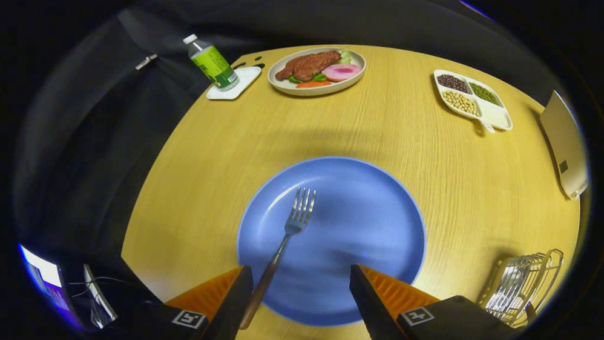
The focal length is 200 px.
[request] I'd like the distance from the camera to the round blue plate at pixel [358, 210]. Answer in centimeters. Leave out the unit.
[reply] 21.1
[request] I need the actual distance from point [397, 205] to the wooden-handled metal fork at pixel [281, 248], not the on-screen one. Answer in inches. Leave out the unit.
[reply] 5.6
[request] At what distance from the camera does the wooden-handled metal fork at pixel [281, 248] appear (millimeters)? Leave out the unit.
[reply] 207
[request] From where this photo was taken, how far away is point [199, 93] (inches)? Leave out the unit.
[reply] 32.0
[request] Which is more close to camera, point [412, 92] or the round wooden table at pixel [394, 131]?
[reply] round wooden table at pixel [394, 131]
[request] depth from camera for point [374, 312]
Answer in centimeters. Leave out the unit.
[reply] 7.4
